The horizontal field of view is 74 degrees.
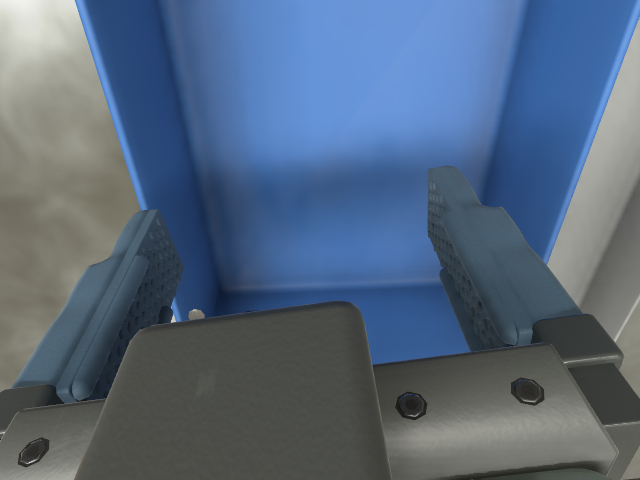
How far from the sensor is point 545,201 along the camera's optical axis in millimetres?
216

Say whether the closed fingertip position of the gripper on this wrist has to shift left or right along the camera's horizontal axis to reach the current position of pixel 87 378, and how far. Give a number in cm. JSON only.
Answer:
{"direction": "left", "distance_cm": 4.4}

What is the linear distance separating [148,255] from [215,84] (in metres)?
0.143

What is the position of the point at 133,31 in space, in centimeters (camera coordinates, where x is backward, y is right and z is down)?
(-18.5, -8.1, -9.0)

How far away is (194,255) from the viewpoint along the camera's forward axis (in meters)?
0.266

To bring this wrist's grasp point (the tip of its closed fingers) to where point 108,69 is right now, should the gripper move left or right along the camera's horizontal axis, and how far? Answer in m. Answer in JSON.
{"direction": "left", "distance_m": 0.071}

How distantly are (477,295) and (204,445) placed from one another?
8.7 cm

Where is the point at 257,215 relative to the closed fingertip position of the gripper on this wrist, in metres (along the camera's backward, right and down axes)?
(-0.141, -0.036, -0.010)

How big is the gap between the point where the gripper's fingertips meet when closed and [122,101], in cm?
8.7

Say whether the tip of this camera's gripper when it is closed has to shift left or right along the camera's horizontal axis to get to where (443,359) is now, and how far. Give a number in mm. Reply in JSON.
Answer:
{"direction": "right", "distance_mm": 29}

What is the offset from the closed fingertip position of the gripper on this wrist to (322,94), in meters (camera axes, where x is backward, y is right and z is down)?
(-0.094, 0.010, -0.079)

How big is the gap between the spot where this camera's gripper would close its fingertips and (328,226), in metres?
0.150

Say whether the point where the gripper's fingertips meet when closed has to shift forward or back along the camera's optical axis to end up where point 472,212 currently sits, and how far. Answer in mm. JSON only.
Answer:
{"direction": "back", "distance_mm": 37}

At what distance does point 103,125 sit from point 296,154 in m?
0.121

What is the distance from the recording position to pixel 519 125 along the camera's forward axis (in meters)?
0.239

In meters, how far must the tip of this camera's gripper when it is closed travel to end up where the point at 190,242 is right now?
0.123

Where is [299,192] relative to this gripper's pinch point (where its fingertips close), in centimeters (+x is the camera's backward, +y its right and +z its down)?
(-13.2, -0.6, -2.5)

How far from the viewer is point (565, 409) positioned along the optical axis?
0.062m

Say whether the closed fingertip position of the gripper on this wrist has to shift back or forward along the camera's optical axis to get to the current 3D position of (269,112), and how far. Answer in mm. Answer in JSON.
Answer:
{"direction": "forward", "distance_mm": 99}

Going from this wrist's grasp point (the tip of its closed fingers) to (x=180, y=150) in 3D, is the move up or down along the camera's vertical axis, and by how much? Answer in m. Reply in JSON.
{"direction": "up", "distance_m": 0.044}
